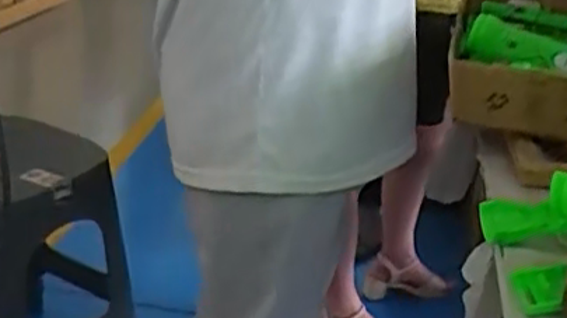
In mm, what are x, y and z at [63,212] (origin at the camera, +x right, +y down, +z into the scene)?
(-369, 89, 1374)

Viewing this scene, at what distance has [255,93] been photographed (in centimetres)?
95.7

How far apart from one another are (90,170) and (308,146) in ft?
1.54

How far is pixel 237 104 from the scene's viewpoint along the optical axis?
3.223ft

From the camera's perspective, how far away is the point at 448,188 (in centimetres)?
124.7

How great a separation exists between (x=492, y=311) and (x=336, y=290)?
39.67 inches

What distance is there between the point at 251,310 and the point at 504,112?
1.279 ft

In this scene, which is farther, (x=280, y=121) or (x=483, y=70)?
(x=280, y=121)

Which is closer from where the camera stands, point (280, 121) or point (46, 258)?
point (280, 121)

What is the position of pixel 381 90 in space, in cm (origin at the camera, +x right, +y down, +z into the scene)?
(12.3, -8.6, 102.8)

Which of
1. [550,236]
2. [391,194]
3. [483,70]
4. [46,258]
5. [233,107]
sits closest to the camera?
[550,236]

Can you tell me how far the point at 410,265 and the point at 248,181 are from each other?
110.8 centimetres

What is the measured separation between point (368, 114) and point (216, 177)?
22.5 cm

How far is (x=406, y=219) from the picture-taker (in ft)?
6.16

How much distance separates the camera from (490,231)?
0.74 m

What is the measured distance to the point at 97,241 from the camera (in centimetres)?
147.6

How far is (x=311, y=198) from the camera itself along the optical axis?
95.0 centimetres

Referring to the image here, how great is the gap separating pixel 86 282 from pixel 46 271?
83 millimetres

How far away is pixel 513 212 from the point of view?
744mm

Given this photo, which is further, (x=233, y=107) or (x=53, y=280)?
(x=53, y=280)

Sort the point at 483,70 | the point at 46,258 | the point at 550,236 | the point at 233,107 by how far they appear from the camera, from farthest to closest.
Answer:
the point at 46,258
the point at 233,107
the point at 483,70
the point at 550,236

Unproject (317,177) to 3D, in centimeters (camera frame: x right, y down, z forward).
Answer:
(3.9, 2.1, 94.3)

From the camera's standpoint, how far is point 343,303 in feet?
5.75
